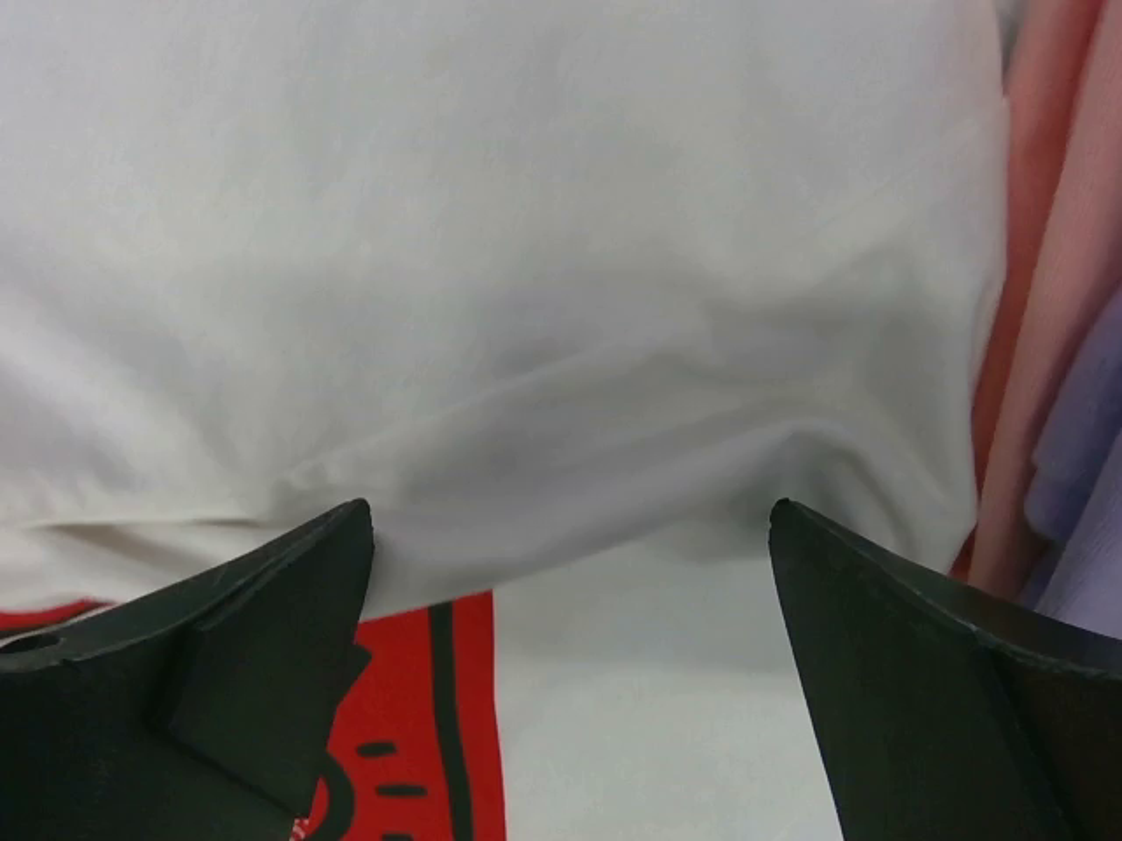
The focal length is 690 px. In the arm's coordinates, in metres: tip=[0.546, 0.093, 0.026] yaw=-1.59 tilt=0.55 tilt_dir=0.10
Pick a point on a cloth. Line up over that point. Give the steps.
Cloth: at (1077, 272)
Going straight down, the gripper lands at: (569, 509)
Offset right in the picture ~ 0.083 m
Offset up in the picture ~ 0.054 m
Picture right, in the arm's axes = (cos(yaw), sin(yaw)) = (cos(-1.59), sin(-1.59)) = (-0.019, -1.000)
Picture up, in the arm's axes = (-sin(yaw), cos(yaw)) = (1.000, -0.019)
Move = offset right * picture right + offset up * picture up = 0.083 * (-0.019, -1.000) + 0.054 * (1.000, -0.019) = (0.052, -0.084) m
Target = tip + move = (0.546, 0.093) + (0.052, -0.084) = (0.598, 0.009) m
Length of the move = sqrt(0.052**2 + (-0.084)**2) = 0.099 m
Lined up already (within 0.02 m)? 0.099 >= 0.02, so no
